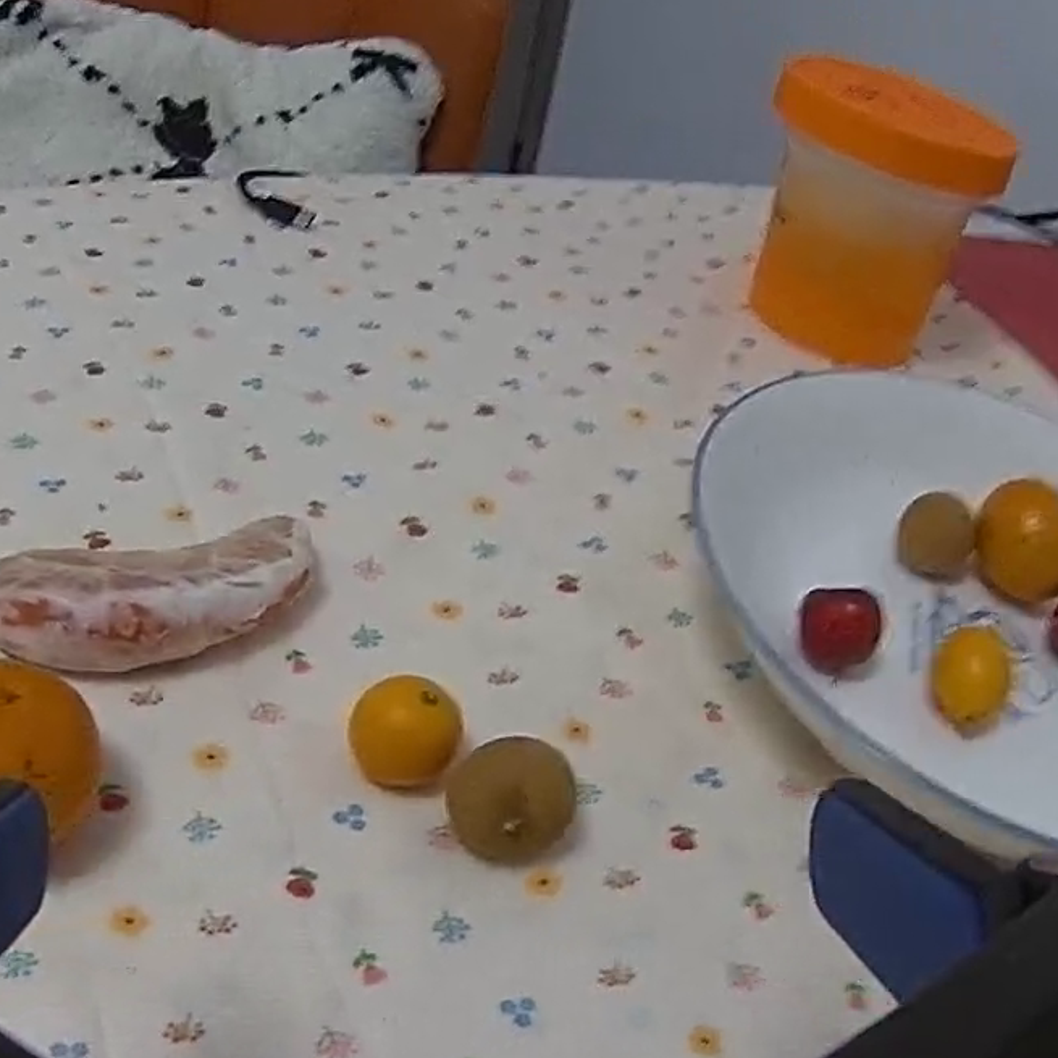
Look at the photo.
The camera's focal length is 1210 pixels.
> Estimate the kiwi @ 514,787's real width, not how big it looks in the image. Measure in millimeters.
Approx. 28 mm.
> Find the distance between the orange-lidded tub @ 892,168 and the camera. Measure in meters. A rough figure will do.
Approx. 0.41 m.
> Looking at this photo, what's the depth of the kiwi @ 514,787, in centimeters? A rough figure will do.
Approx. 24 cm.
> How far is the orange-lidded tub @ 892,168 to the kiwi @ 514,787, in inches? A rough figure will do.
Approx. 12 in.
